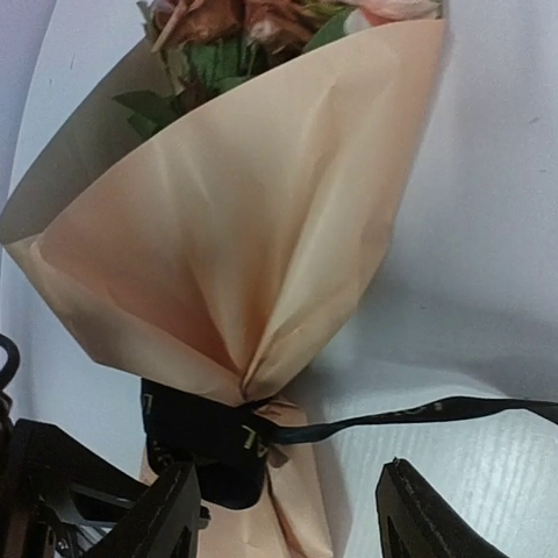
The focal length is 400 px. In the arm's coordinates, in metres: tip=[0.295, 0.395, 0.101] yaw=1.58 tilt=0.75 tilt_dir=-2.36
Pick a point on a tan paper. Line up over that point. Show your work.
Tan paper: at (214, 258)
Spot straight below the gripper: (410, 395)
Gap right in the image ≈ -0.068 m
Gap up in the image ≈ 0.065 m
Image right, in the arm's axes = (cos(yaw), sin(yaw)) = (cos(1.58), sin(1.58)) = (-0.009, 1.000)
Image up, in the arm's axes = (-sin(yaw), cos(yaw)) = (-1.000, -0.009)
Move = gap right × image right + gap up × image up = -0.068 × (-0.009, 1.000) + 0.065 × (-1.000, -0.009) = (-0.064, -0.069) m
Target = tip + move = (0.295, 0.395) + (-0.064, -0.069) = (0.231, 0.326) m
Length of the move = √((-0.064)² + (-0.069)²) = 0.094 m
Already lined up (within 0.02 m)? 0.094 ≥ 0.02, so no
